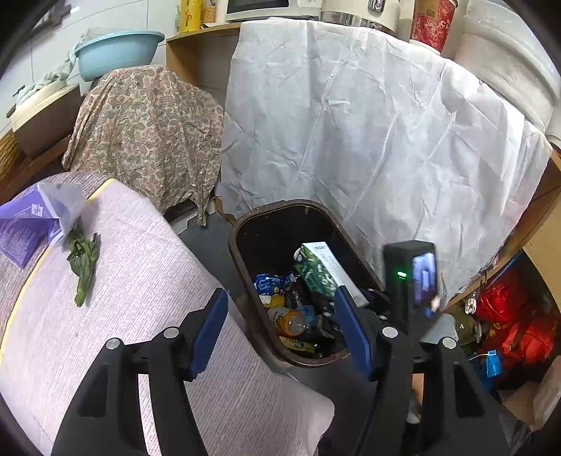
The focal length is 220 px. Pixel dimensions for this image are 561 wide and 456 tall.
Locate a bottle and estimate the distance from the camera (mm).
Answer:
(289,321), 476 mm

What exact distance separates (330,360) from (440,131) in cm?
37.9

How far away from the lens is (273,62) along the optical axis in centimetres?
36.7

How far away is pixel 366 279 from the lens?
0.358 metres

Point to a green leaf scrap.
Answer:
[84,267]

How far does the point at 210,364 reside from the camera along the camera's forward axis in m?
0.112

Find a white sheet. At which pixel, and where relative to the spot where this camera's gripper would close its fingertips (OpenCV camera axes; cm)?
(368, 123), offset (14.7, -22.4, 17.8)

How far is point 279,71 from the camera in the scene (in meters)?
0.371

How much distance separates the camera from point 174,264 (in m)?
0.151

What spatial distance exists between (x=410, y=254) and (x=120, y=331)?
0.232 m

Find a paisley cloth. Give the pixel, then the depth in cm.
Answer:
(147, 130), 51.0 cm

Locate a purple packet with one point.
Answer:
[25, 225]

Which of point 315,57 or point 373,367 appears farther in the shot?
point 315,57

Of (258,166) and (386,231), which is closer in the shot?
(386,231)

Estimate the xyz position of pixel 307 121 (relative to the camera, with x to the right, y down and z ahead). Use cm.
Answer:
(5.3, -23.4, 39.7)

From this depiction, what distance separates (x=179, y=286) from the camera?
141mm

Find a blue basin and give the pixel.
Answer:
(116, 53)

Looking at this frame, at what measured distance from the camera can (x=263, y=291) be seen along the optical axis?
1.950ft

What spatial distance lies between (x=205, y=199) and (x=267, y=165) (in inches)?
18.84

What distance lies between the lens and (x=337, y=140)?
0.368 metres

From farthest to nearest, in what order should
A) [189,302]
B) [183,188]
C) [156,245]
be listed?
[183,188], [156,245], [189,302]

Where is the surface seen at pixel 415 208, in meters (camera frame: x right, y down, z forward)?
(0.222, -0.043, 0.307)

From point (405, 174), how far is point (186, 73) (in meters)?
1.133
